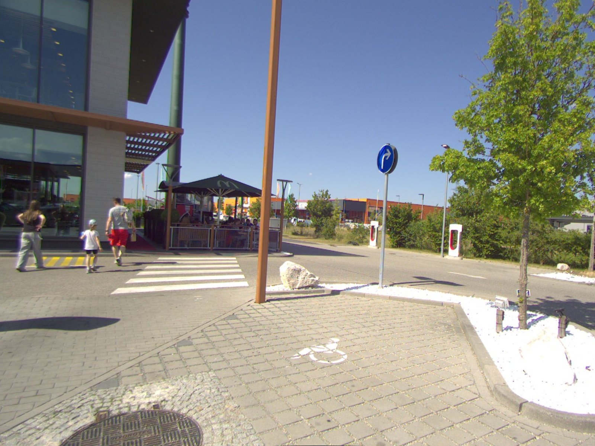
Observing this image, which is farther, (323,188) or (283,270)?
(323,188)

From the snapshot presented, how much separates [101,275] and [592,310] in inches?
389

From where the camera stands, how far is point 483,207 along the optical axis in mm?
5495

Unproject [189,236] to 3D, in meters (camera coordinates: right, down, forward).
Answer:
(-4.06, 0.50, 14.18)

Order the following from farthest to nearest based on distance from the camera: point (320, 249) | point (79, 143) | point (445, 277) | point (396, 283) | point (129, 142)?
point (320, 249)
point (129, 142)
point (79, 143)
point (445, 277)
point (396, 283)

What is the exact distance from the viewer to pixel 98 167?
41.4ft

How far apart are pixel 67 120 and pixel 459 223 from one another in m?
17.9

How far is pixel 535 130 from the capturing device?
4651 millimetres

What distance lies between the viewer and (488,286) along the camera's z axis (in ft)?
28.4

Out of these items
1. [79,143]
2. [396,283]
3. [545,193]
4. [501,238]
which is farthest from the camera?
[501,238]

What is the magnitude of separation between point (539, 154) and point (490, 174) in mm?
780

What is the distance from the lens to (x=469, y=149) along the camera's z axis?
5330 mm

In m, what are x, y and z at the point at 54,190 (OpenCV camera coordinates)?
(-40.34, -5.18, 63.89)

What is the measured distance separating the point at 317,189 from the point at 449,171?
137 feet

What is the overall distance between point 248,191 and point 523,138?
549 inches

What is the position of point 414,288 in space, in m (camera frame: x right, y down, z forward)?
(2.49, 1.34, 7.65)

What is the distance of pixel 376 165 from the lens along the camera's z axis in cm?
801

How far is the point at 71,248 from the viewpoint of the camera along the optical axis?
11826mm

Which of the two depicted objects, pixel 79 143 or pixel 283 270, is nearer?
pixel 283 270

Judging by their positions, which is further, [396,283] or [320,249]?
[320,249]

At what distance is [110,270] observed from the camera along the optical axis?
896cm

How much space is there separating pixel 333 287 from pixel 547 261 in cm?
1561

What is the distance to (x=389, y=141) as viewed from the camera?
7666mm
